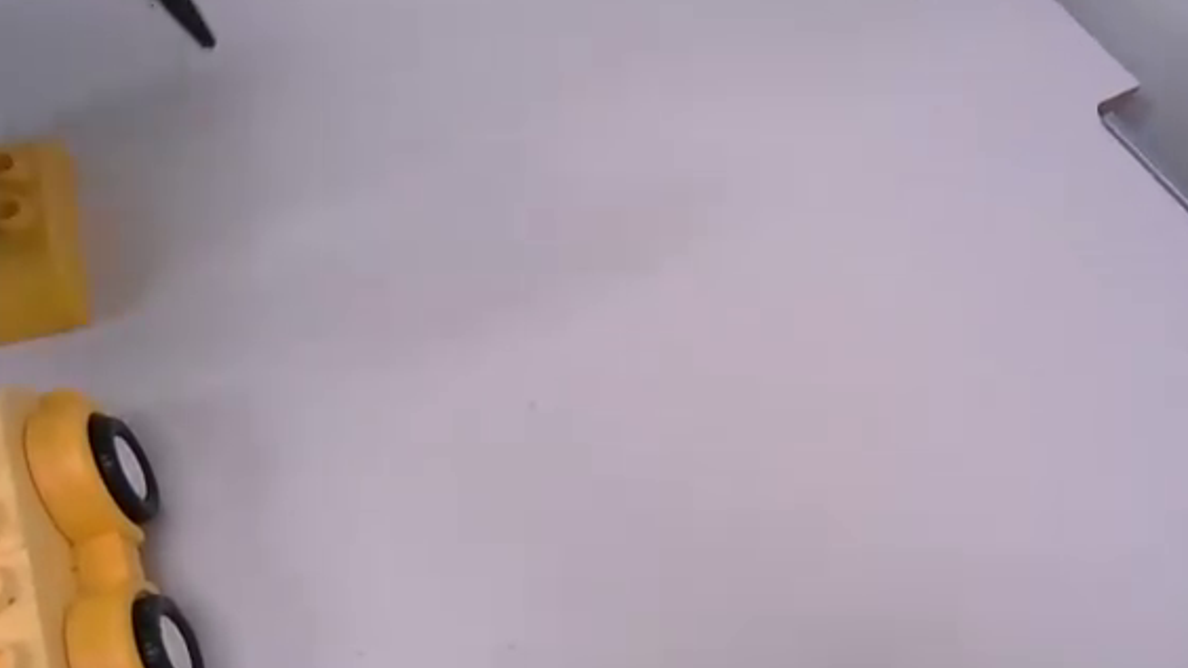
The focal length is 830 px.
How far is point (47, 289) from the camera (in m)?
0.216
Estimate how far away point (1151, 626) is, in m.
0.228
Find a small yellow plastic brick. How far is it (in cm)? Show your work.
Pixel: (34, 258)
Edges: (36, 142), (36, 336)
Apparent size = 336 - 142 = 194 px
Real size: about 5.5 cm
Depth = focal length * real size / apparent size = 830 * 5.5 / 194 = 23.5 cm
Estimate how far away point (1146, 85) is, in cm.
34.2
